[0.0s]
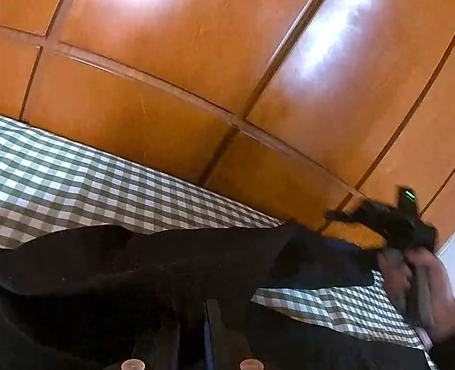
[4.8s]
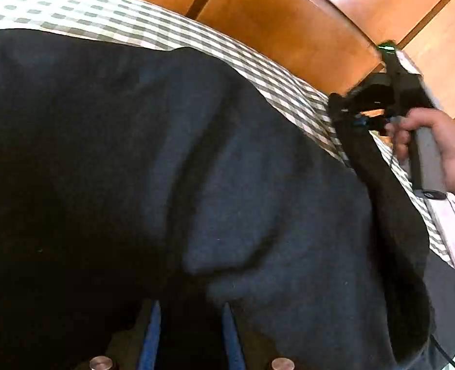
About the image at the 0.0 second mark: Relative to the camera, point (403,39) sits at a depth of 56 cm.
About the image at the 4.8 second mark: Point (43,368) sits 8 cm from the camera.
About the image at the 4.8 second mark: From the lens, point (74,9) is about 26 cm away.
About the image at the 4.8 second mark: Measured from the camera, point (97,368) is 6 cm away.
